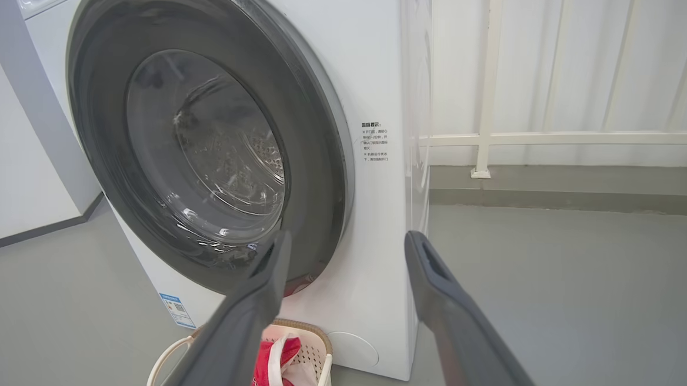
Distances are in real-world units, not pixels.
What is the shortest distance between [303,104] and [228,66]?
0.110 meters

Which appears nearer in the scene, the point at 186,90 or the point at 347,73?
the point at 347,73

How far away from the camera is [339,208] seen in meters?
0.331

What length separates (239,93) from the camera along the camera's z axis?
1.218 feet

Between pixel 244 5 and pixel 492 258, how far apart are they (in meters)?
0.772

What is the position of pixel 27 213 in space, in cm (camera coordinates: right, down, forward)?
(-133.4, 8.7, 114.7)

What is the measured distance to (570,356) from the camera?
0.505 metres

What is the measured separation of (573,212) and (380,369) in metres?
0.794

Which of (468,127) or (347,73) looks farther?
(468,127)

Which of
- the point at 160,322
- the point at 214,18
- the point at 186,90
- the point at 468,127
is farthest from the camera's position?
the point at 468,127

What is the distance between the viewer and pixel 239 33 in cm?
28.9

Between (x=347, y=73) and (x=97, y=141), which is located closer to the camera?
(x=347, y=73)

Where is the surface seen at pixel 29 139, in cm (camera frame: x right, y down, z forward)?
(-117.2, -20.0, 101.3)

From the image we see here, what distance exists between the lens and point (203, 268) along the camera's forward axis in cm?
48.0

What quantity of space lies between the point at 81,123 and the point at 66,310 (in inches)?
27.75

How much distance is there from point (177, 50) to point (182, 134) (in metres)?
0.148

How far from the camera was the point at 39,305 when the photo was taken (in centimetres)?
81.0

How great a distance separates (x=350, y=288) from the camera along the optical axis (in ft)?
1.398

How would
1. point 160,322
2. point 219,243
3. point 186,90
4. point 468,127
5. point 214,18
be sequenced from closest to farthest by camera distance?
point 214,18, point 186,90, point 219,243, point 160,322, point 468,127

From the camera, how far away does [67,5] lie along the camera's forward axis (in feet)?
1.210

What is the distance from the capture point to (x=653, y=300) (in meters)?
0.586

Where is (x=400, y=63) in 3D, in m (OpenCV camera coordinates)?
(0.057, -0.128, 0.284)

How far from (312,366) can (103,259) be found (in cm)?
95.0
